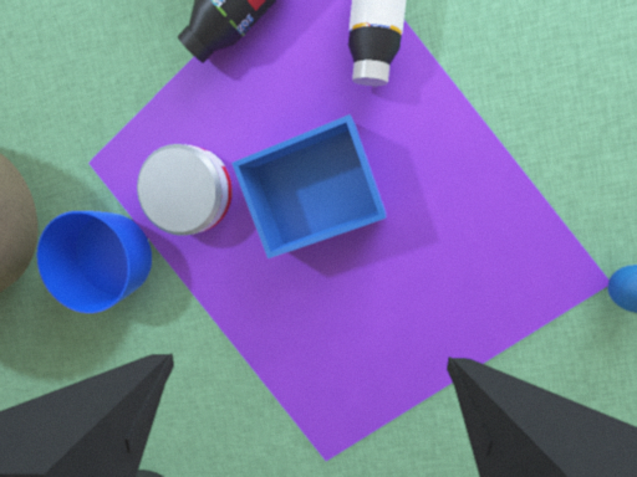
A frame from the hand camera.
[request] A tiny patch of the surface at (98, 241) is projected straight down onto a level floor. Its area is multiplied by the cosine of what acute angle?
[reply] 0°
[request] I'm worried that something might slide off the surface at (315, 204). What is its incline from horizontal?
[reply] 0°
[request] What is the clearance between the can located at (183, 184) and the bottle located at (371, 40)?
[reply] 143 mm
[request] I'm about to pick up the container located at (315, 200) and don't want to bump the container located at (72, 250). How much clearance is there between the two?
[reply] 128 mm
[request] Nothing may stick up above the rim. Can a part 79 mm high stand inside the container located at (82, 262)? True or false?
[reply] false
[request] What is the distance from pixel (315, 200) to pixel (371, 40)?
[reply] 144 mm
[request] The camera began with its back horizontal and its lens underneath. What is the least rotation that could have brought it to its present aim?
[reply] 13°
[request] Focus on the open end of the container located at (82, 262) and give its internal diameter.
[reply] 97 mm
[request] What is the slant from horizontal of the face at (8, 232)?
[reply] 74°
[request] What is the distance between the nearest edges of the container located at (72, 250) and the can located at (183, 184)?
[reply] 27 mm
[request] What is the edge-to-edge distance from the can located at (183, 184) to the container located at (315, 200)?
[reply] 22 mm
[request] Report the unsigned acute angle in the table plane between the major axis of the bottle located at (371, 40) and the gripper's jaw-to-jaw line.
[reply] 86°
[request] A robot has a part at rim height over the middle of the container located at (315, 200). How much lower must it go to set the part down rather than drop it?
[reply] 44 mm
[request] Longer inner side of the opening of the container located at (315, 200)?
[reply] 99 mm
